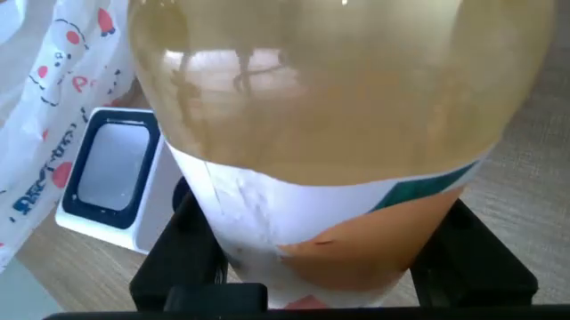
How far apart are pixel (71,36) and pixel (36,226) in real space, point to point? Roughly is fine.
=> around 19 cm
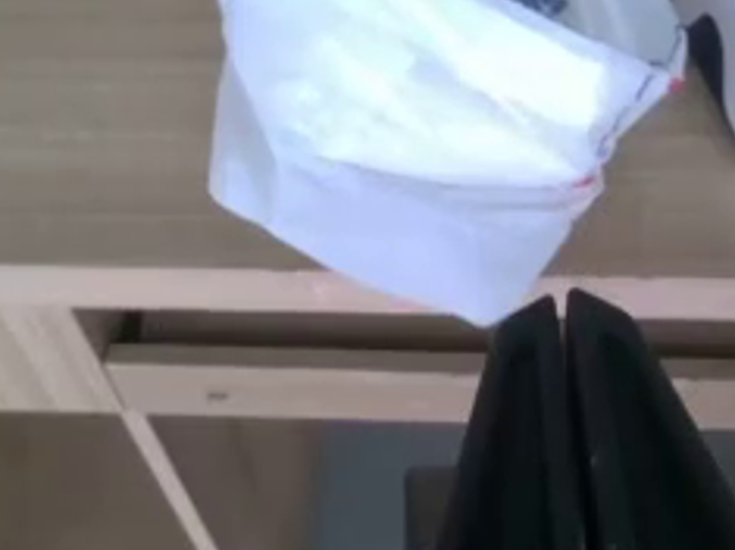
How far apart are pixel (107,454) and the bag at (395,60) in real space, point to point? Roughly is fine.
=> around 83 cm
